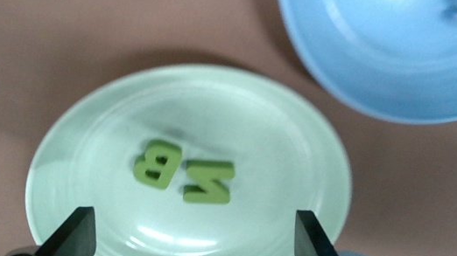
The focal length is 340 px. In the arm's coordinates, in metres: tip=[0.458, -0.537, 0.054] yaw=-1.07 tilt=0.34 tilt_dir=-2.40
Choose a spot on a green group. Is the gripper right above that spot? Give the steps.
Green group: pixel (155, 168)
Spot straight below the gripper: (193, 172)
Gap right in the image ~ -0.022 m
Gap up in the image ~ 0.005 m
Image right, in the arm's axes = (cos(yaw), sin(yaw)) = (cos(-1.07), sin(-1.07)) = (0.480, -0.877)
Image up, in the arm's axes = (-sin(yaw), cos(yaw)) = (0.877, 0.480)
Move = gap right * image right + gap up * image up = -0.022 * (0.480, -0.877) + 0.005 * (0.877, 0.480) = (-0.006, 0.022) m
Goal = tip + move = (0.458, -0.537) + (-0.006, 0.022) = (0.452, -0.515) m
Distance to move = sqrt((-0.006)**2 + 0.022**2) = 0.023 m
Lined up (within 0.02 m)? 0.023 >= 0.02, so no
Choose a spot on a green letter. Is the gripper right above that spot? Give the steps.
Green letter: pixel (207, 173)
Spot straight below the gripper: (193, 172)
Gap right in the image ~ 0.009 m
Gap up in the image ~ 0.000 m
Image right, in the arm's axes = (cos(yaw), sin(yaw)) = (cos(-1.07), sin(-1.07)) = (0.480, -0.877)
Image up, in the arm's axes = (-sin(yaw), cos(yaw)) = (0.877, 0.480)
Move = gap right * image right + gap up * image up = 0.009 * (0.480, -0.877) + 0.000 * (0.877, 0.480) = (0.004, -0.008) m
Goal = tip + move = (0.458, -0.537) + (0.004, -0.008) = (0.462, -0.545) m
Distance to move = sqrt(0.004**2 + (-0.008)**2) = 0.009 m
Lined up (within 0.02 m)? 0.009 < 0.02, so yes
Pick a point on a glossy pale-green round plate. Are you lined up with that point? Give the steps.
Glossy pale-green round plate: pixel (168, 249)
Spot straight below the gripper: (193, 172)
Gap right in the image ~ -0.021 m
Gap up in the image ~ -0.069 m
Image right, in the arm's axes = (cos(yaw), sin(yaw)) = (cos(-1.07), sin(-1.07)) = (0.480, -0.877)
Image up, in the arm's axes = (-sin(yaw), cos(yaw)) = (0.877, 0.480)
Move = gap right * image right + gap up * image up = -0.021 * (0.480, -0.877) + (-0.069) * (0.877, 0.480) = (-0.071, -0.015) m
Goal = tip + move = (0.458, -0.537) + (-0.071, -0.015) = (0.387, -0.552) m
Distance to move = sqrt((-0.071)**2 + (-0.015)**2) = 0.073 m
Lined up (within 0.02 m)? 0.073 >= 0.02, so no
